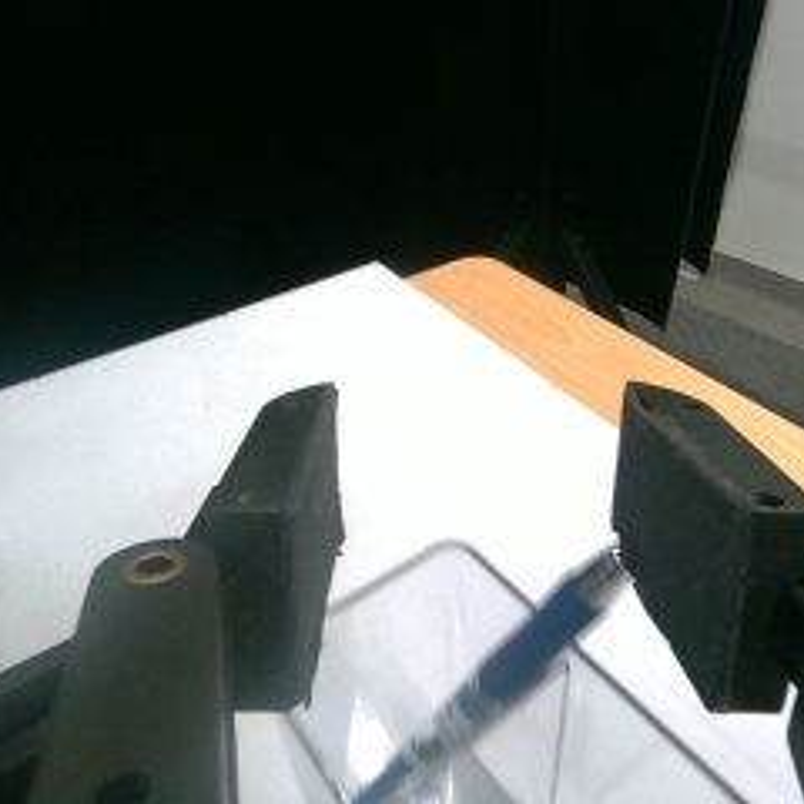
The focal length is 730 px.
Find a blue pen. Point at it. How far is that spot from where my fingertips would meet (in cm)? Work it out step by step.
Where the fingertips would meet: at (471, 457), depth ~ 11.2 cm
Blue pen: at (517, 664), depth ~ 16.1 cm
Ahead = object depth - fingertip depth = 16.1 - 11.2 = 4.9 cm
Right of the fingertips ~ 1.4 cm
Down from the fingertips ~ 5.0 cm
Straight-line distance = sqrt(ahead**2 + right**2 + down**2) = sqrt(4.9**2 + 1.4**2 + 5.0**2) = 7.1 cm
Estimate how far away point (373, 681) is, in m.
0.19
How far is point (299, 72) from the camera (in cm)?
98.0
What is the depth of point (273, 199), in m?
1.04
